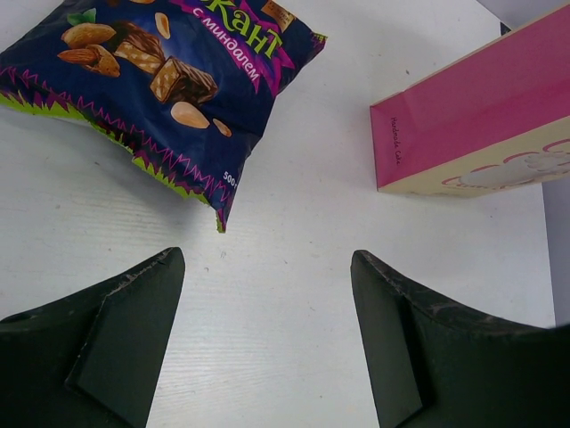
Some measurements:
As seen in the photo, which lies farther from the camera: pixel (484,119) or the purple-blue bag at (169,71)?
pixel (484,119)
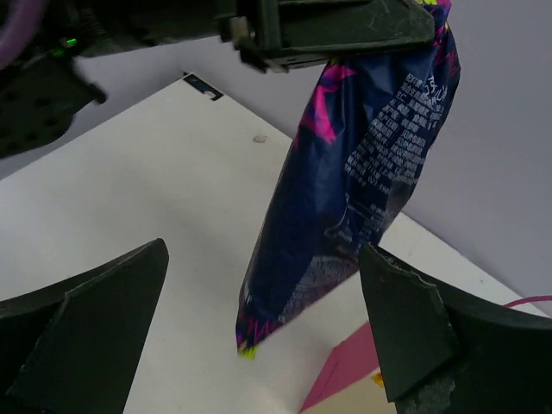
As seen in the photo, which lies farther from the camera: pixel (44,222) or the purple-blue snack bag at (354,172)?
pixel (44,222)
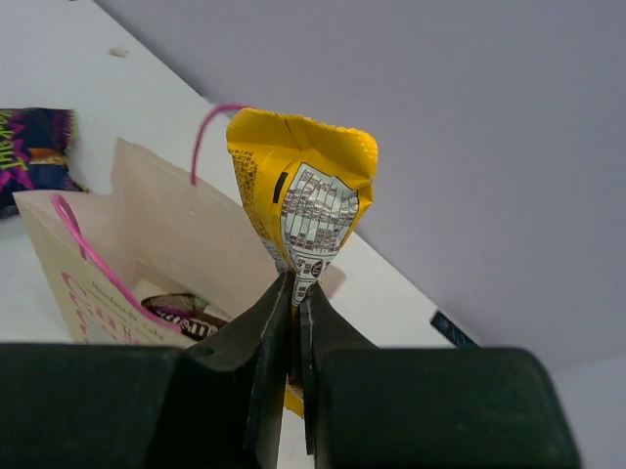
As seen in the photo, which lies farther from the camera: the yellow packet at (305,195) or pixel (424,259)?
pixel (424,259)
